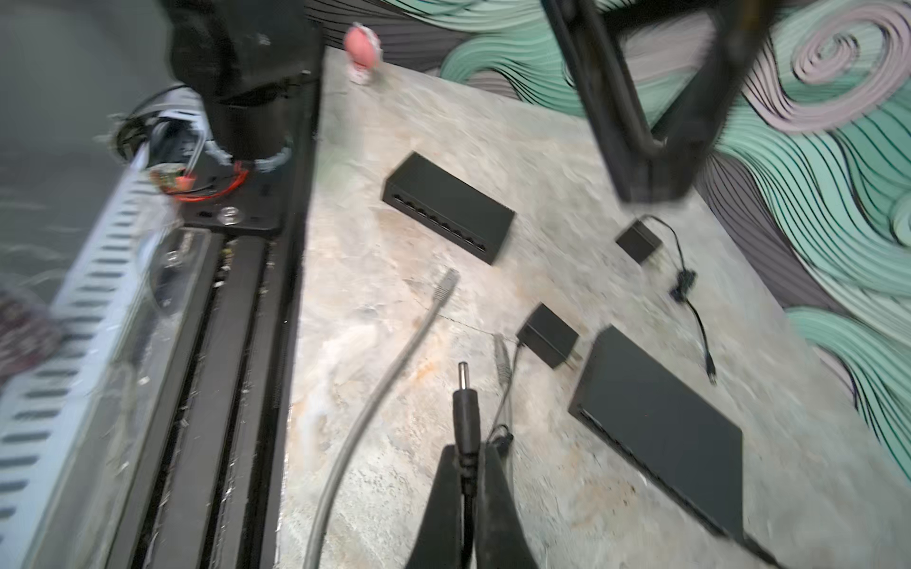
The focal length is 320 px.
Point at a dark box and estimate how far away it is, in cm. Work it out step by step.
Pixel: (425, 192)
Edges: (392, 172), (504, 239)
Size in pixels = √((504 - 392)² + (239 - 172)²) = 131 px
True size ≈ 13.9 cm
Distance = focal length · true size / size in pixels = 320 · 13.9 / 131 = 34.0 cm
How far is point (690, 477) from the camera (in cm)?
27.5
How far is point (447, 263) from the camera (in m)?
0.34
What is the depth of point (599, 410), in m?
0.28
